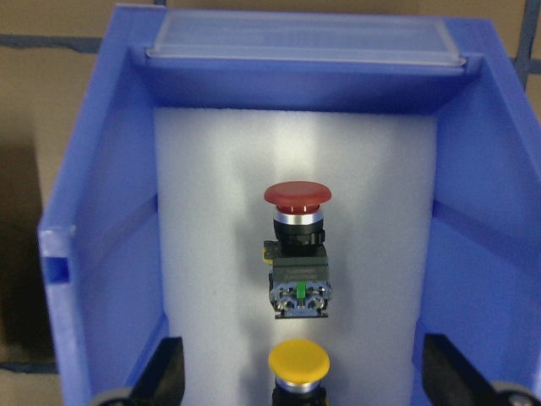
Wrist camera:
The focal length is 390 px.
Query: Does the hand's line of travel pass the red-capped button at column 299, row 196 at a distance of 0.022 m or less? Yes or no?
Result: no
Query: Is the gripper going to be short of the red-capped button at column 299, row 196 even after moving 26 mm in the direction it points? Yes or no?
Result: yes
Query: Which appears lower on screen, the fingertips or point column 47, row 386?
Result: point column 47, row 386
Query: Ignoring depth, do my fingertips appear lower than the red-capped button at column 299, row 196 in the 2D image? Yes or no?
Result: yes
